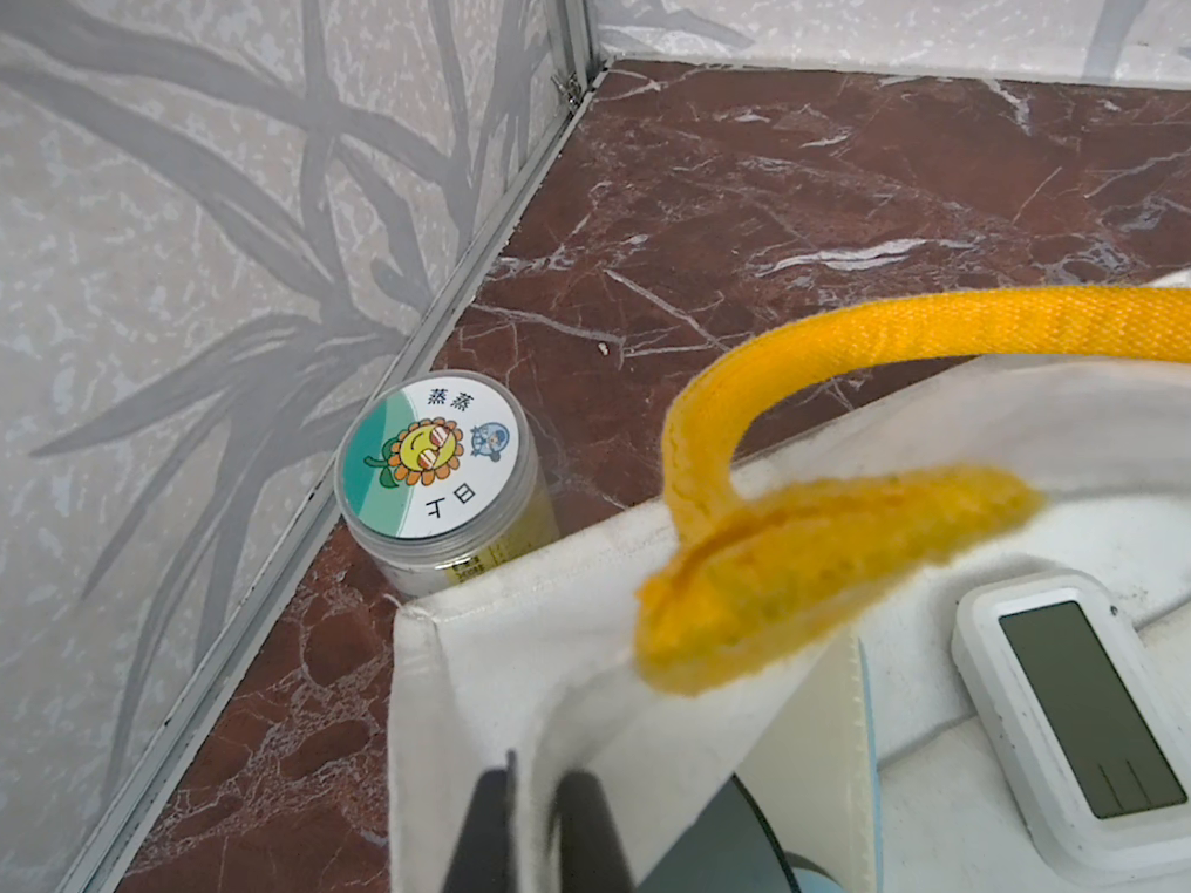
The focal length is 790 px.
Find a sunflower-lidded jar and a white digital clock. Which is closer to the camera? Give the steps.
Sunflower-lidded jar: at (431, 462), depth ≈ 31.7 cm
White digital clock: at (1084, 729), depth ≈ 26.5 cm
Comparison: 26.5 < 31.7
Answer: white digital clock
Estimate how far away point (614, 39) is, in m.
0.67
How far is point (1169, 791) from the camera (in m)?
0.25
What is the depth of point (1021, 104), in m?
0.52
